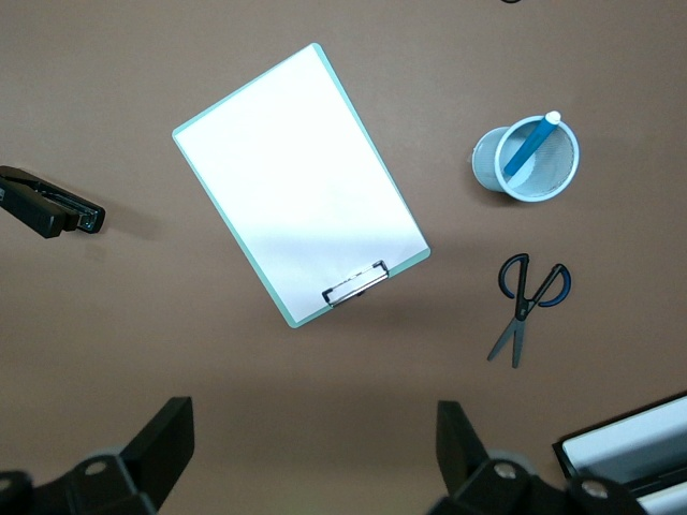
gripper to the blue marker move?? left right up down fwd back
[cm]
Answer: 21.7 centimetres to the right; 16.6 centimetres up; 26.7 centimetres forward
